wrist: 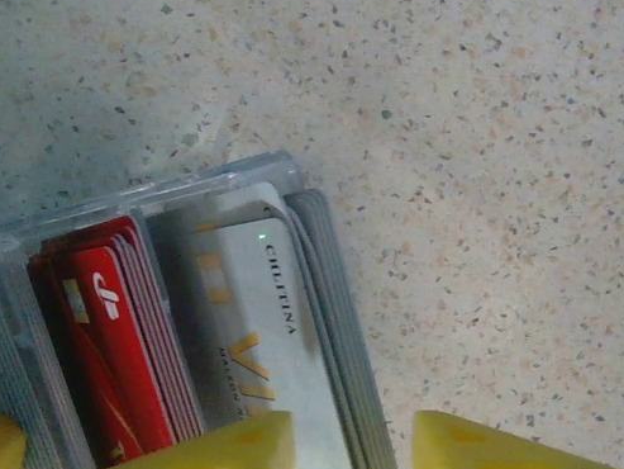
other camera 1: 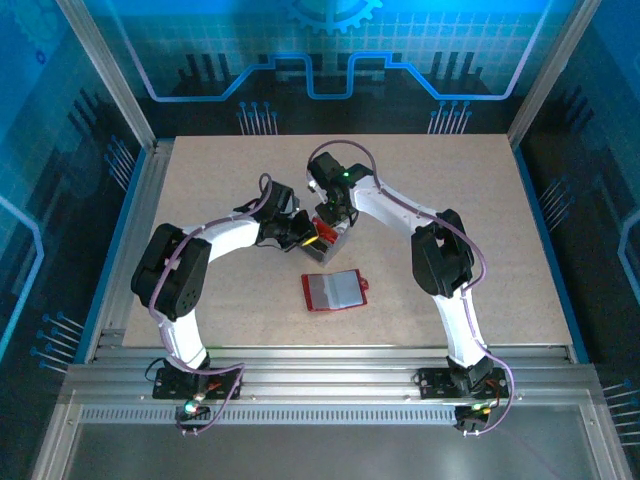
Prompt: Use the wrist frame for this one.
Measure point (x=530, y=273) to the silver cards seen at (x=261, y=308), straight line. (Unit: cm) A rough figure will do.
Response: 11 cm

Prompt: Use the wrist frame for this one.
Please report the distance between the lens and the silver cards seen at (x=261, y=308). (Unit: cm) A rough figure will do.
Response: 10 cm

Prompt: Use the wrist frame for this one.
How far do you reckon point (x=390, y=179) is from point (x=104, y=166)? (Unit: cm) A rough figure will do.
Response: 9 cm

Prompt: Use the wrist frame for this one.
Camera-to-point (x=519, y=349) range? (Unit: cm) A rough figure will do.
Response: 17 cm

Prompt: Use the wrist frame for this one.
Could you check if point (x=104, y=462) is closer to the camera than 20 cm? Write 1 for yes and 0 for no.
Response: 1

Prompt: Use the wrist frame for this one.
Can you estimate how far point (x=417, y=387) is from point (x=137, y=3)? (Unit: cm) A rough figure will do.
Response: 15 cm

